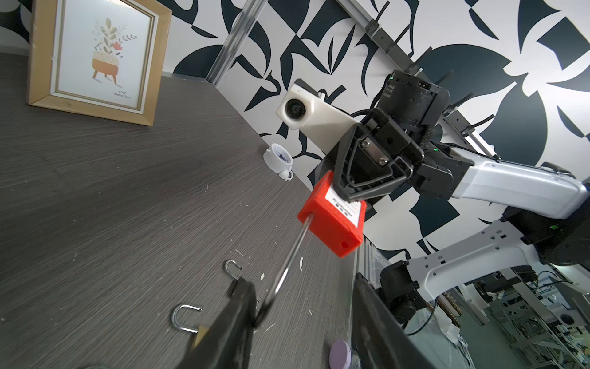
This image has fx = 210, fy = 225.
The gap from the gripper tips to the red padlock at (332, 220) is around 4.2 centimetres.
